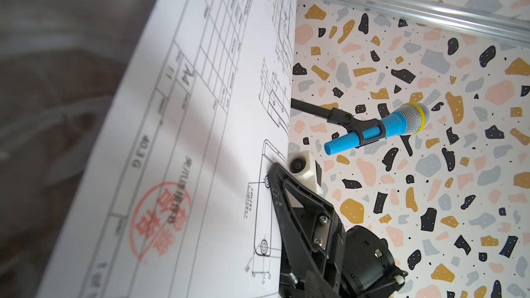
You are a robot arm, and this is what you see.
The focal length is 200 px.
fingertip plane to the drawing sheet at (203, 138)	0.018 m
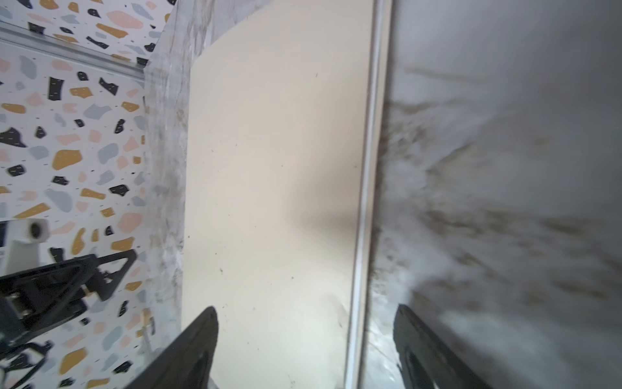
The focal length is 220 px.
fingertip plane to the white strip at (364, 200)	0.035 m
